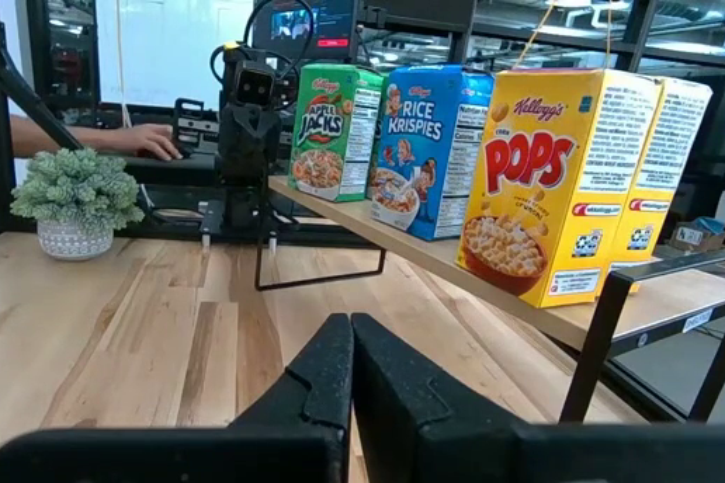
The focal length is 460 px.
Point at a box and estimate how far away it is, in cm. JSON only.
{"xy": [569, 121], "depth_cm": 22.0}
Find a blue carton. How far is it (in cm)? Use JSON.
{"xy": [437, 96], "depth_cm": 32.2}
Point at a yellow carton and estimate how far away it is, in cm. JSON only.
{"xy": [684, 100], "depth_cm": 23.0}
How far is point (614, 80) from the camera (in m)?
0.205
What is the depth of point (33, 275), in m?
0.563
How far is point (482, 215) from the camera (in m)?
0.276
